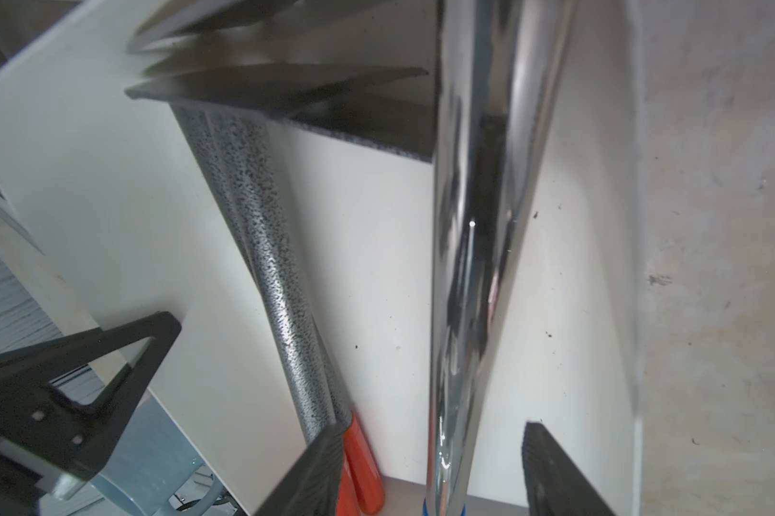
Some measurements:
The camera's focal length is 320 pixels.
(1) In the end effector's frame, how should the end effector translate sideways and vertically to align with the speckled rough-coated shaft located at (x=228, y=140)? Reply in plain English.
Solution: The alignment correction needed for the speckled rough-coated shaft located at (x=228, y=140) in gripper coordinates is 9.3 centimeters left and 6.2 centimeters up.
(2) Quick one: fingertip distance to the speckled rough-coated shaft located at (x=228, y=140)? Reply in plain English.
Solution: About 13.9 centimeters from the speckled rough-coated shaft located at (x=228, y=140).
